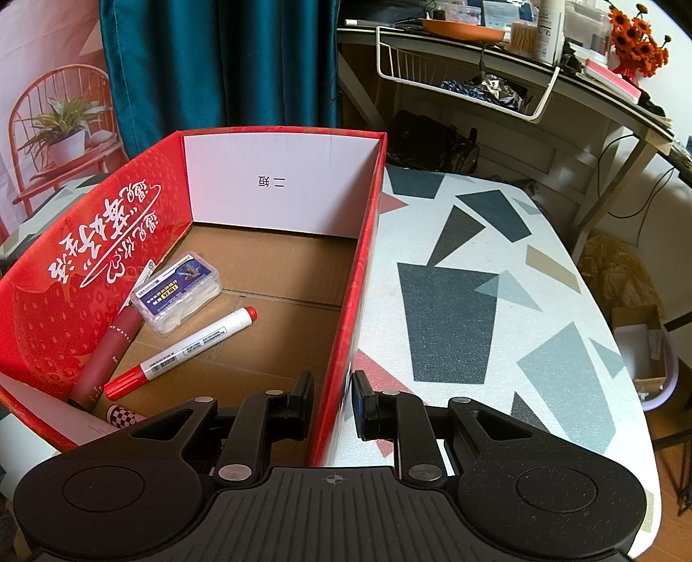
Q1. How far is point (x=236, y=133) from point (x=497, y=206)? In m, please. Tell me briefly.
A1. Estimated: 0.387 m.

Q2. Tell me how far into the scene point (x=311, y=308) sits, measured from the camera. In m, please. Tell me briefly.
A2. Roughly 0.284 m from the viewpoint.

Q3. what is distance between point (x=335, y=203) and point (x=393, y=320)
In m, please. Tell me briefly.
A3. roughly 0.130 m

